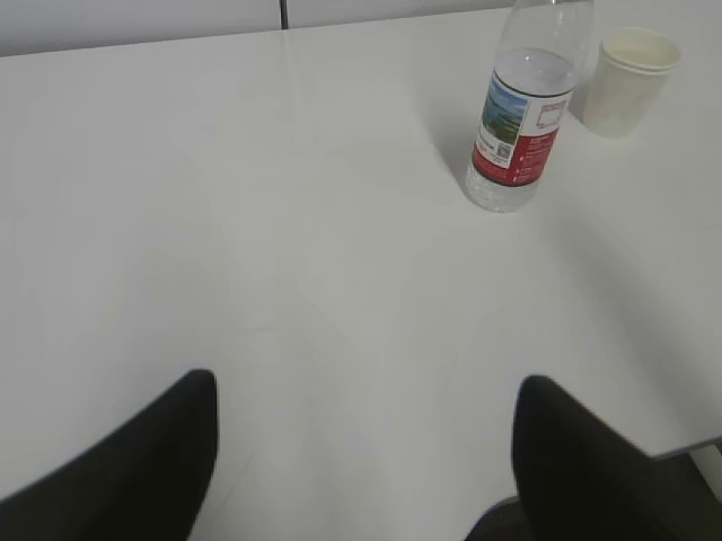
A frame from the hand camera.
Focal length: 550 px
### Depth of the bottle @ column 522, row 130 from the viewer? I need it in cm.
41.1cm

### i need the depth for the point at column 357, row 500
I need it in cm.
31.9cm

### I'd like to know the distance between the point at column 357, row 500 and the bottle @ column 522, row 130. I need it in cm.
27.8cm

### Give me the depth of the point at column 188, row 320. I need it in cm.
39.8cm

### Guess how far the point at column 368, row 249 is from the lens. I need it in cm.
44.8cm

